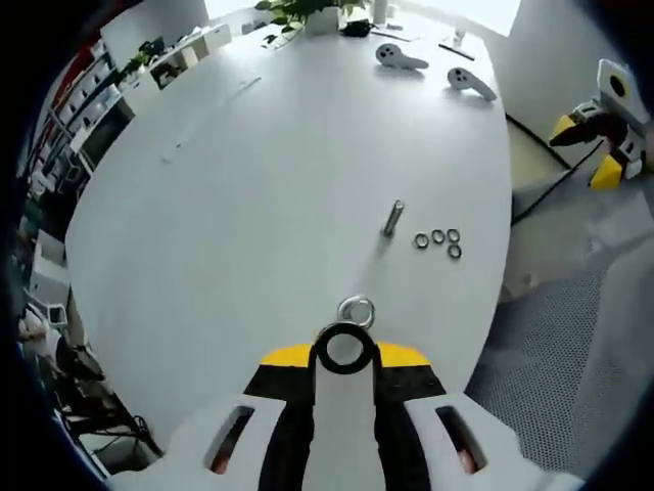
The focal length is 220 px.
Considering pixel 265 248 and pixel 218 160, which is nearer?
pixel 265 248

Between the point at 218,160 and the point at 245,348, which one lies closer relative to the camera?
the point at 245,348

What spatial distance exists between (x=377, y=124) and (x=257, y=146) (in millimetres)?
186

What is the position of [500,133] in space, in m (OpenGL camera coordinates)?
(0.317, 0.231, -0.297)

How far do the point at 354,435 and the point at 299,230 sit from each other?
23.4 centimetres

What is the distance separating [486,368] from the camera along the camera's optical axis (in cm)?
18.3

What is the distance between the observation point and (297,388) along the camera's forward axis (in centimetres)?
6.5

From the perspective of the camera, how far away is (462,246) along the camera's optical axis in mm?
226

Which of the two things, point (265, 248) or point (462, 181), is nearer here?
point (265, 248)

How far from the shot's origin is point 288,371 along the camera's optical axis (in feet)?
0.24

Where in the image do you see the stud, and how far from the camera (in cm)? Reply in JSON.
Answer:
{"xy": [392, 218], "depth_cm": 19.3}

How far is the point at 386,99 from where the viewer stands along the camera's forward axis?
315 mm

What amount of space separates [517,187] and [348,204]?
281mm

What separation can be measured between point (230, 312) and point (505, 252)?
34.1 centimetres

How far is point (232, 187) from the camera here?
0.26 metres

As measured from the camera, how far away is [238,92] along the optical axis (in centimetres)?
34.7

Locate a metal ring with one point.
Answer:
[356, 307]

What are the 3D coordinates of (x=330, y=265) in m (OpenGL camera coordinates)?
(-0.011, -0.016, -0.223)

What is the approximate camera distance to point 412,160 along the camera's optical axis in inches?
10.47
